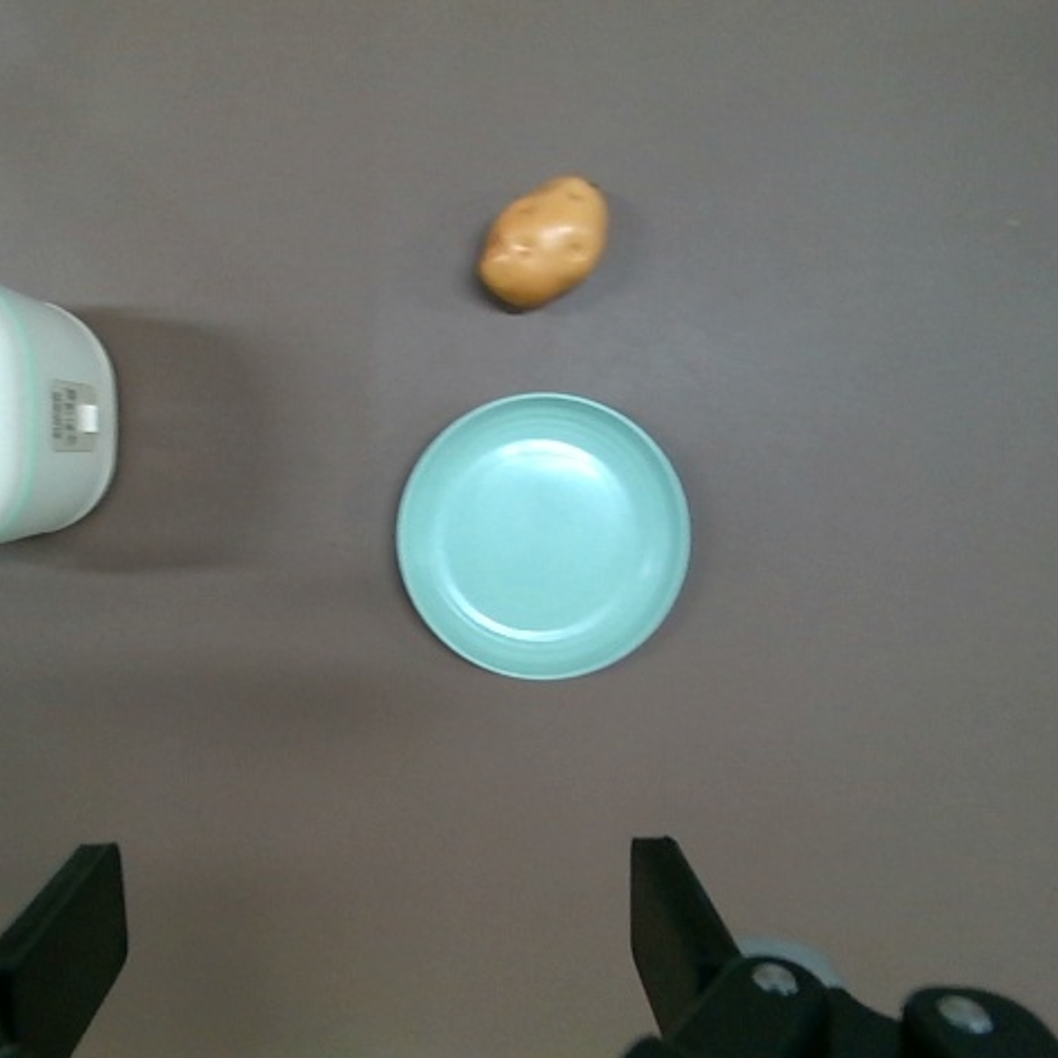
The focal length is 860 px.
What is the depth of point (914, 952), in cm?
63.6
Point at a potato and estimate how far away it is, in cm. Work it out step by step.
Position in the image: (544, 241)
Edge pixels: (482, 285), (605, 203)
Size in pixels = √((605 - 482)² + (285 - 203)²) = 148 px
Real size ≈ 9.3 cm
Depth = focal length · real size / size in pixels = 860 · 9.3 / 148 = 54.0 cm
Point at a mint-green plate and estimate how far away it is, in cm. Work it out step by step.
Position in the image: (544, 535)
Edge pixels: (395, 535), (691, 535)
Size in pixels = 691 - 395 = 296 px
Real size ≈ 20.3 cm
Depth = focal length · real size / size in pixels = 860 · 20.3 / 296 = 59.0 cm
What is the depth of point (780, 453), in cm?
60.3
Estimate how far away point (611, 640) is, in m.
0.603
